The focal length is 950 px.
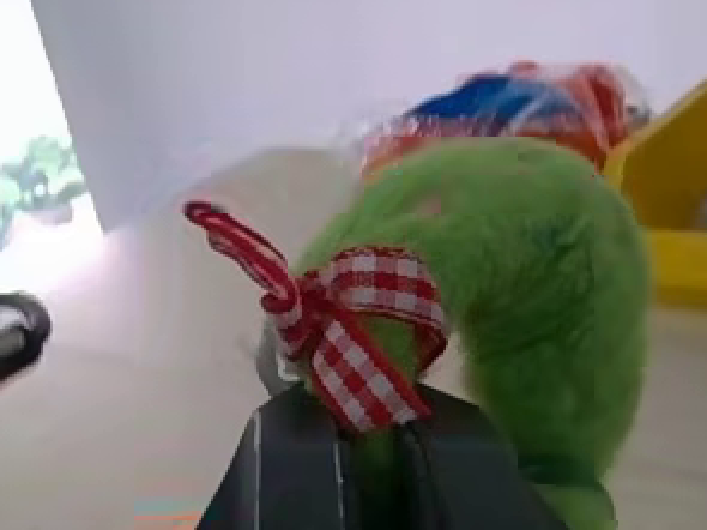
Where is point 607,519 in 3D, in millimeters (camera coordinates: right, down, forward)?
(31, 32, 119)

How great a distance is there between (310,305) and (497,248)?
0.023 metres

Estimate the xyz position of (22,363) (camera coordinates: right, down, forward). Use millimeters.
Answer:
(-74, 22, 206)

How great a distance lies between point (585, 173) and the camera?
0.109 metres

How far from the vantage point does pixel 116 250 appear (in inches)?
32.27

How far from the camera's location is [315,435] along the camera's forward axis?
0.266 feet

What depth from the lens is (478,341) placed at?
0.107m

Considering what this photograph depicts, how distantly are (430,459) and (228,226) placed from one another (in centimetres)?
3.6

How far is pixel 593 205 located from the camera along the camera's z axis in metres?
0.107

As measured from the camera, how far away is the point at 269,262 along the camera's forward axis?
9.3 centimetres

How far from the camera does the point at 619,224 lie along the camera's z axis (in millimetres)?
109

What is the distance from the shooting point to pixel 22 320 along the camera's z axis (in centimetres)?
21.0

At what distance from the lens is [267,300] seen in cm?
9.1

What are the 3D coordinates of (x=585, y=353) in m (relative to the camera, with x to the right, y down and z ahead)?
(0.026, 0.010, 0.109)

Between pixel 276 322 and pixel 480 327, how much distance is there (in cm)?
2.6
